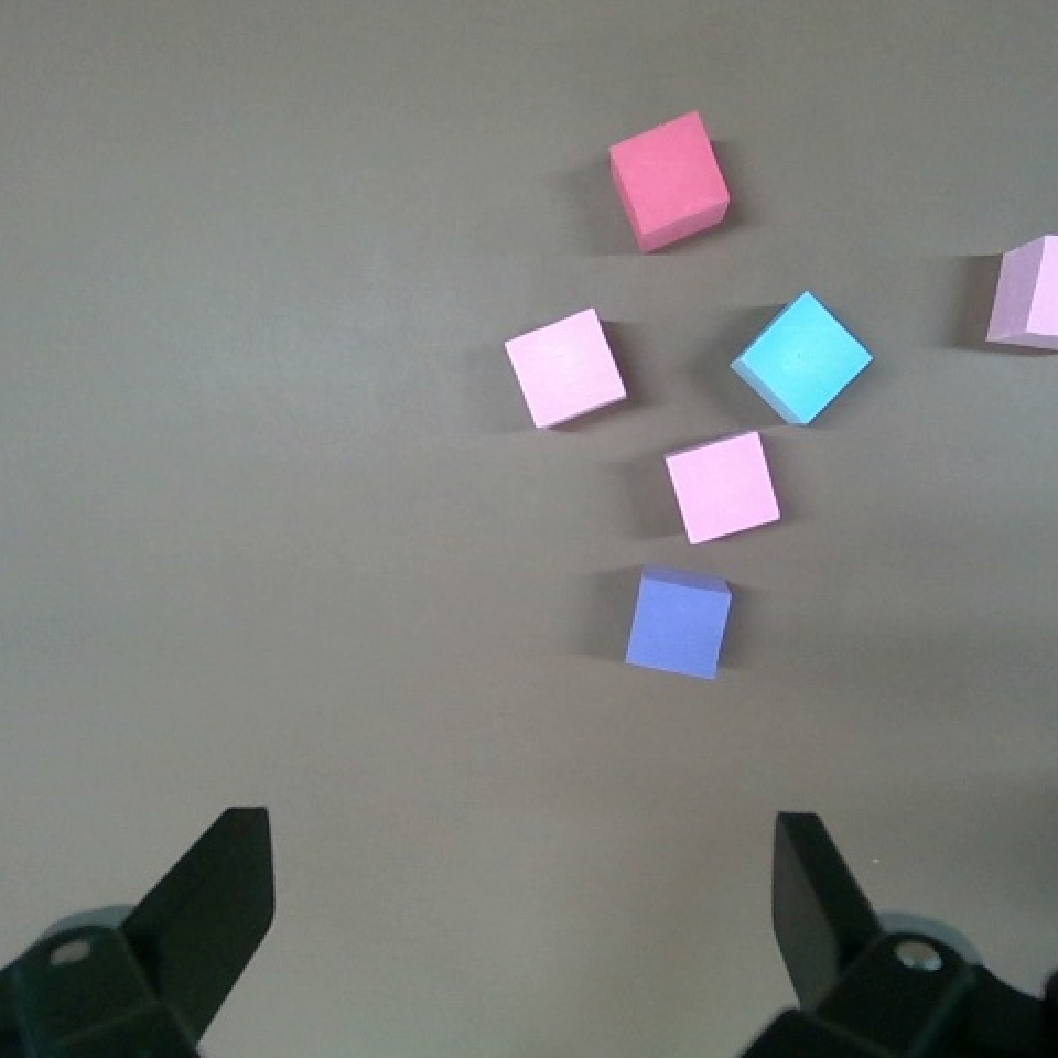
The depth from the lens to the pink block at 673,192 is fifty-four centimetres.
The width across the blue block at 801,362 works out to seven centimetres.
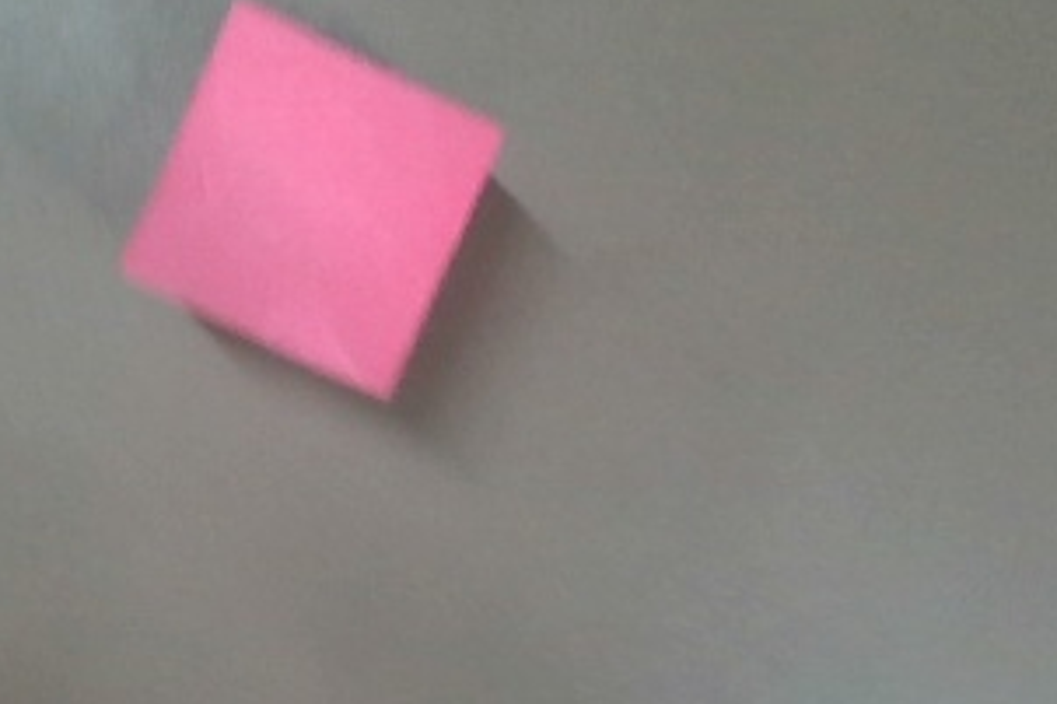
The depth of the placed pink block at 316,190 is twenty-seven centimetres.
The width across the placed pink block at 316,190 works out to six centimetres.
